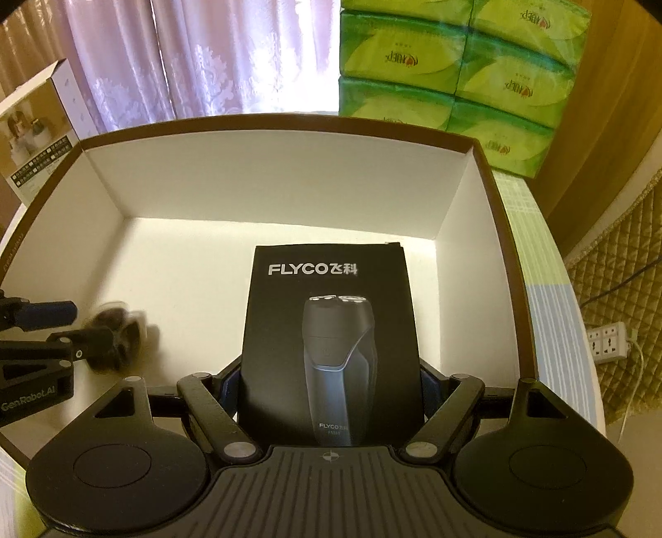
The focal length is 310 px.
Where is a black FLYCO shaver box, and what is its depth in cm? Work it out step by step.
Location: (329, 355)
Edges: (243, 346), (416, 344)
Span in the image = √((416 - 243)² + (346 - 344)²) = 173 px
Physical span ≈ 7.0 cm
Distance from the camera = focal length × physical span / span in the image = 310 × 7.0 / 173 = 12.5 cm
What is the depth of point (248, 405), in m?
0.110
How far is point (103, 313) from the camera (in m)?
0.204
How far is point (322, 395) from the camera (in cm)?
10.9
